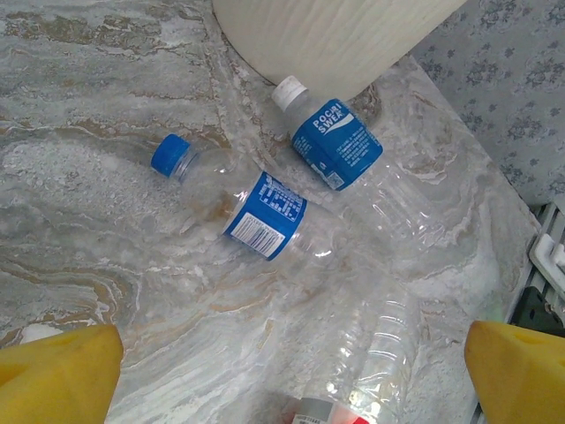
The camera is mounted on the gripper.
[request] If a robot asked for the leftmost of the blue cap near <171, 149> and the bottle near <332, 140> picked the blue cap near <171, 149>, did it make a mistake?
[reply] no
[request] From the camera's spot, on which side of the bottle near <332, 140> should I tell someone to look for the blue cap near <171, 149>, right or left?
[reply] left
